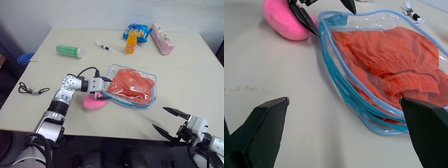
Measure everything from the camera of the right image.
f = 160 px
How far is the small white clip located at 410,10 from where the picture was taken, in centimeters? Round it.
54

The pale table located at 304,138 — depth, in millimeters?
172

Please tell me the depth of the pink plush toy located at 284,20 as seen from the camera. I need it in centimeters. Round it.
27

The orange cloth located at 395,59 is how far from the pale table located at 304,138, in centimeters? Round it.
17

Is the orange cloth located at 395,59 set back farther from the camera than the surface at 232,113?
yes

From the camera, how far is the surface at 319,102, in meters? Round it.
0.21

